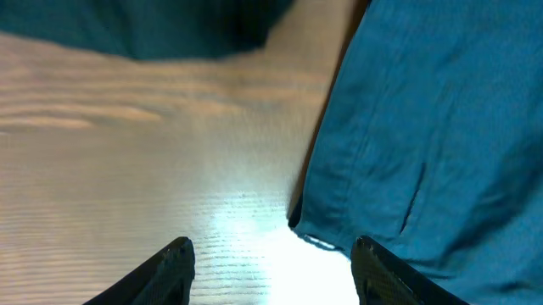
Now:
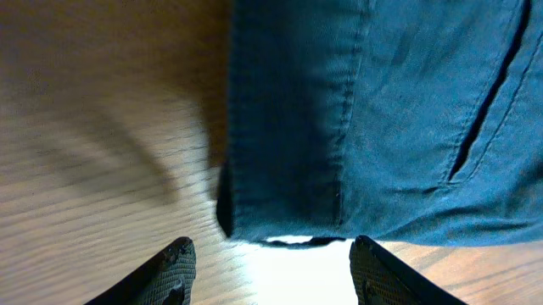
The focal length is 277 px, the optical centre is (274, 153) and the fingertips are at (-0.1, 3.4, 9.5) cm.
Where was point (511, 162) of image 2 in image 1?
[435, 235]
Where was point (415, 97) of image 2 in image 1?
[378, 189]
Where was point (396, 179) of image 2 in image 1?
[371, 227]
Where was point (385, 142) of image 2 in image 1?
[365, 207]
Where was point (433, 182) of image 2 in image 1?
[391, 234]
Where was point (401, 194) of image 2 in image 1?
[375, 236]
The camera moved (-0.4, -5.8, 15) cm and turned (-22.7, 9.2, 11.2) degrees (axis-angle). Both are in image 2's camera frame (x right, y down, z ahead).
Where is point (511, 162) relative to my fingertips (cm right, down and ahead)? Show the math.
Match in image 1: (435, 235)
Lens distortion: small
Without the rotation = (435, 235) rotated by (22.7, -9.2, -11.2) degrees = (379, 96)
Shift in x = 379 − 511 = -132 px
Pixels from centre = 379 − 274 = 105 px
Depth = (focal length × move right − pixels from centre × move ahead) ÷ shift = (277 × (-0.4) − 105 × 15) ÷ (-132) = (-110.8 − 1575) ÷ (-132) = -1685.8 ÷ (-132) = 12.8 cm
Right of the camera = (x − centre x) × depth ÷ focal length = (511 − 274) × 12.8 ÷ 277 = 11.0 cm
Down from the camera = (y − centre y) × depth ÷ focal length = (162 − 153) × 12.8 ÷ 277 = 0.4 cm
From the fingertips = (right, down, depth) − fingertips = (11.0, 0.4, 12.8) − (-0.1, 3.4, 9.5) = (11.1, -3.0, 3.3) cm
Between the fingers? no
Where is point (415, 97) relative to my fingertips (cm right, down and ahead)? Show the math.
Match in image 1: (378, 189)
Lens distortion: small
Without the rotation = (378, 189) rotated by (22.7, -9.2, -11.2) degrees = (327, 62)
Shift in x = 327 − 415 = -88 px
Pixels from centre = 327 − 274 = 53 px
Depth = (focal length × move right − pixels from centre × move ahead) ÷ shift = (277 × (-0.4) − 53 × 15) ÷ (-88) = (-110.8 − 795) ÷ (-88) = -905.8 ÷ (-88) = 10.3 cm
Right of the camera = (x − centre x) × depth ÷ focal length = (415 − 274) × 10.3 ÷ 277 = 5.2 cm
Down from the camera = (y − centre y) × depth ÷ focal length = (97 − 153) × 10.3 ÷ 277 = -2.1 cm
From the fingertips = (right, down, depth) − fingertips = (5.2, -2.1, 10.3) − (-0.1, 3.4, 9.5) = (5.3, -5.5, 0.8) cm
Between the fingers? no
